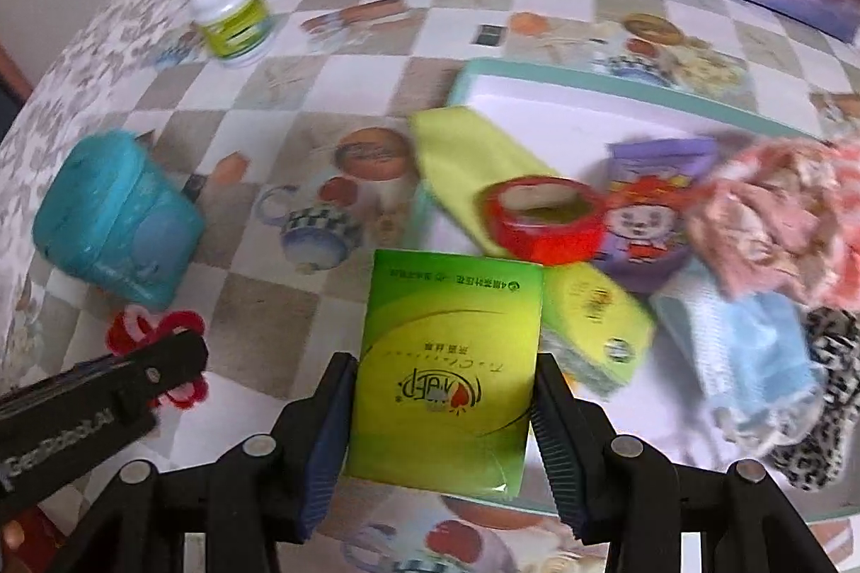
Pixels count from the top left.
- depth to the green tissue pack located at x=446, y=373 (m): 0.104
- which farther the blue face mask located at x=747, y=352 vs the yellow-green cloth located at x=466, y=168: yellow-green cloth
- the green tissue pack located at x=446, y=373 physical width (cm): 4.5
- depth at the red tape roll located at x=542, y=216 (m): 0.186
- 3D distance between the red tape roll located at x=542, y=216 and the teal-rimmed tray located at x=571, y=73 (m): 0.111
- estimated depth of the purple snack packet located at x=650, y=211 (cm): 18.4
